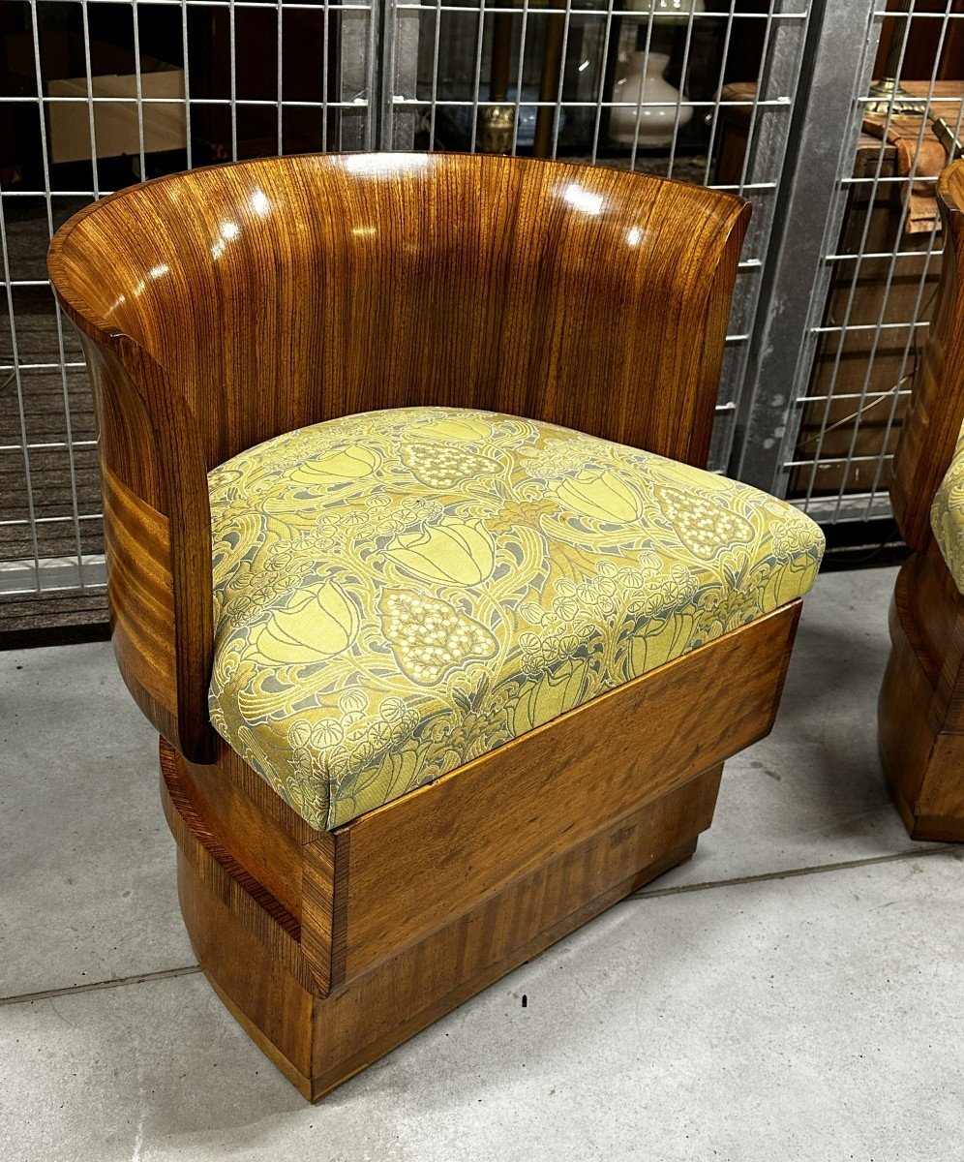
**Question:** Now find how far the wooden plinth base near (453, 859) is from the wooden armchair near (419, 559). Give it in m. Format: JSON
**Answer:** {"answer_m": 0.24}

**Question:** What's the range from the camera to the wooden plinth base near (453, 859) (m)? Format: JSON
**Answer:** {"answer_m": 1.51}

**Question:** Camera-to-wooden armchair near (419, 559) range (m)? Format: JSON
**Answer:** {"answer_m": 1.52}

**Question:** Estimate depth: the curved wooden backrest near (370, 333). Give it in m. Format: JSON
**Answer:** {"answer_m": 1.78}

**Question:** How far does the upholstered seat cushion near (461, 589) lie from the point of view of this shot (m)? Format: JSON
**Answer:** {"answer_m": 1.50}

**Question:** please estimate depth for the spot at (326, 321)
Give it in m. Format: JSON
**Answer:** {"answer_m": 1.74}

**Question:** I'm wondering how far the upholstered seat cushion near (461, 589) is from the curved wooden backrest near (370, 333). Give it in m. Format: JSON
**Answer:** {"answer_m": 0.37}

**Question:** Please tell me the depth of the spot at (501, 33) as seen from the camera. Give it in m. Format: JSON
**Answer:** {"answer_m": 2.13}

